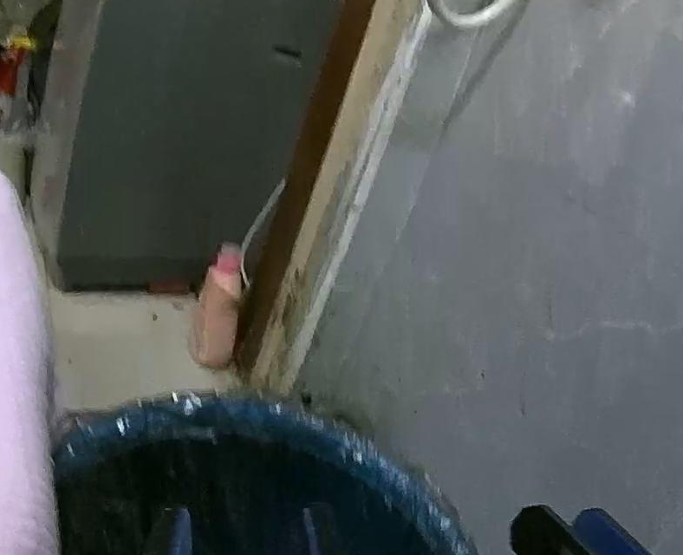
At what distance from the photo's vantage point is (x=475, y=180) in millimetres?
751

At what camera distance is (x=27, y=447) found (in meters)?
0.110

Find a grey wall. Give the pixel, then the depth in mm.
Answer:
(671, 235), 506 mm

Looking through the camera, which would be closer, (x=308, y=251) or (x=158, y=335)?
(x=308, y=251)

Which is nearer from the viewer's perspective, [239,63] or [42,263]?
[239,63]

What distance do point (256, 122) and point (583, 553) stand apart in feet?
3.435

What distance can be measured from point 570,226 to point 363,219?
0.329 metres

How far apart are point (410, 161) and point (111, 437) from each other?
0.651 m

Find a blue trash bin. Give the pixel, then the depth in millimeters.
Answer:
(411, 495), 316 millimeters

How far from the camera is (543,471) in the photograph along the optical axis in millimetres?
603

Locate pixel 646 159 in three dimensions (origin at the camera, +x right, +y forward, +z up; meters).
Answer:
(0.355, 0.535, 0.150)

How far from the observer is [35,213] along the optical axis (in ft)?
3.884

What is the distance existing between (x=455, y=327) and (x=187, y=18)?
2.361ft

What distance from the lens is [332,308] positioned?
89.1 centimetres

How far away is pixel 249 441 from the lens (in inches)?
12.93

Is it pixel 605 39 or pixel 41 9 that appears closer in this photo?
pixel 605 39

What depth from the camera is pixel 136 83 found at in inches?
35.25

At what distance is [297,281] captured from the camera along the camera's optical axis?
861 millimetres

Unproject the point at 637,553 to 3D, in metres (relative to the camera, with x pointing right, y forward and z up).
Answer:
(0.120, 0.161, -0.095)
